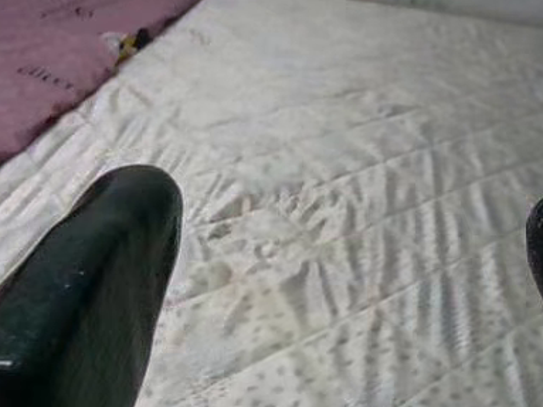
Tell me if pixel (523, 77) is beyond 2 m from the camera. No
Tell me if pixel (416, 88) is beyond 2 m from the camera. No
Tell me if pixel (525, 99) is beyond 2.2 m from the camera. No
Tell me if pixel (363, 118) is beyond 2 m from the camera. No
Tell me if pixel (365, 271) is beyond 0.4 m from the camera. Yes
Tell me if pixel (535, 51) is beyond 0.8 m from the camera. Yes
